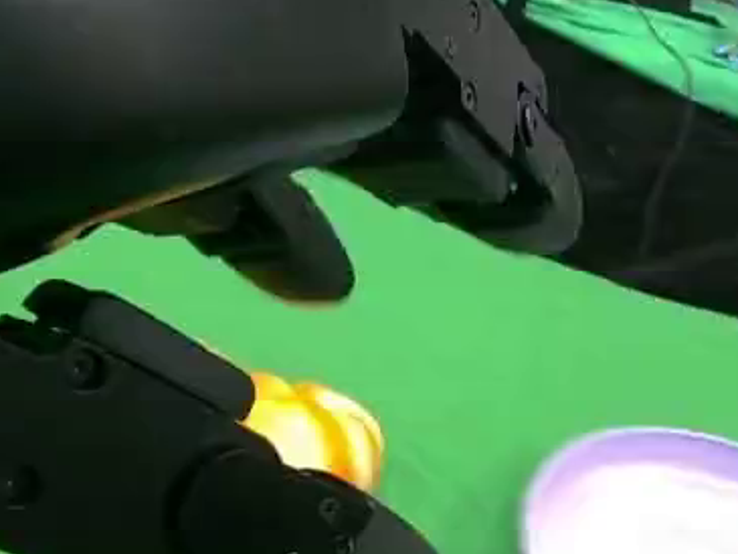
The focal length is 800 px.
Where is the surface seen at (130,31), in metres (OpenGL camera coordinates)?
(-0.018, 0.019, -0.063)

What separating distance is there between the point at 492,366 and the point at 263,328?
12.1cm

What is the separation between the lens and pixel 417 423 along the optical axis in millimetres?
365

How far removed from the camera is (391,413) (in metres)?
0.367

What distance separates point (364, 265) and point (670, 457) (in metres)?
0.214

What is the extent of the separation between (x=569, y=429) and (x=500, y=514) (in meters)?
0.081

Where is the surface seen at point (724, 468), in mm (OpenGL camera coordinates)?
(169, -91, -361)

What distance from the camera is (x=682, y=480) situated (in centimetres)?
35.4

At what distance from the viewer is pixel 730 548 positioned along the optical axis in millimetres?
321

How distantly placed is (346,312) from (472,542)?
0.168 meters

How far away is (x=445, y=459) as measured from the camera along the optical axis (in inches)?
13.58

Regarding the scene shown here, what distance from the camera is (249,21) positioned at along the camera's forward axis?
71 millimetres

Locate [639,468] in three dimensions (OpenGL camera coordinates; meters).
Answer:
(0.124, -0.088, -0.353)

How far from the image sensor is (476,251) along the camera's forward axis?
1.784ft

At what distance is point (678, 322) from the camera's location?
1.690 ft

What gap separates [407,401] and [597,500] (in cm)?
10.0

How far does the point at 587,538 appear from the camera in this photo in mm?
310
